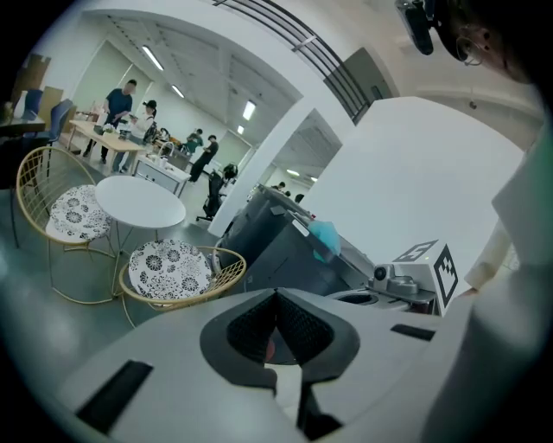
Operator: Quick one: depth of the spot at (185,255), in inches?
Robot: 25
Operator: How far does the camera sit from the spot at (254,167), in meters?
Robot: 1.52
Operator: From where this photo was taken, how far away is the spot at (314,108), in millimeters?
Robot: 1394
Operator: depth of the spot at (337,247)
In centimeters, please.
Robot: 44
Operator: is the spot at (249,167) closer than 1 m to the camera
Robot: no
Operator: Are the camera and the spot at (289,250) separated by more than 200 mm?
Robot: yes
